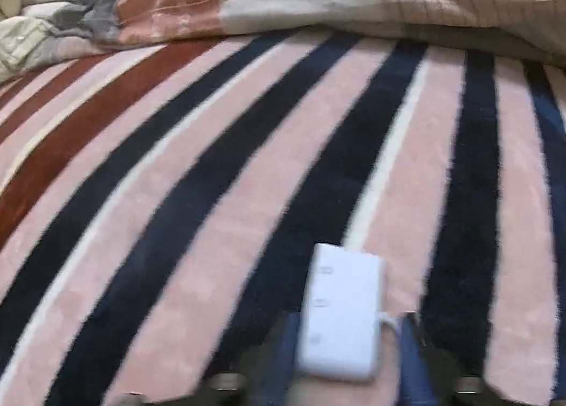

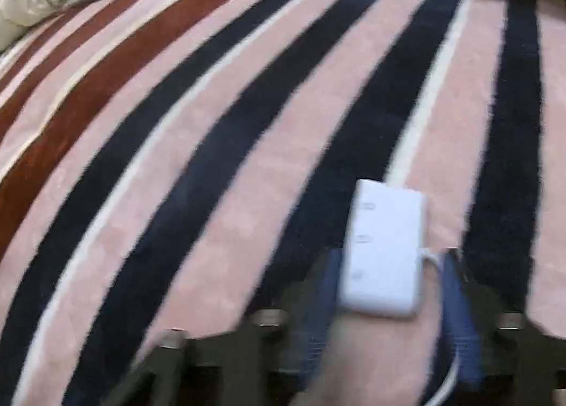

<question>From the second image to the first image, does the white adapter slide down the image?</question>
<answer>yes</answer>
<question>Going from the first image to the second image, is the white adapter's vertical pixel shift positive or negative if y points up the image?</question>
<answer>positive</answer>
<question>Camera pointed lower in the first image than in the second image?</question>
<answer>no</answer>
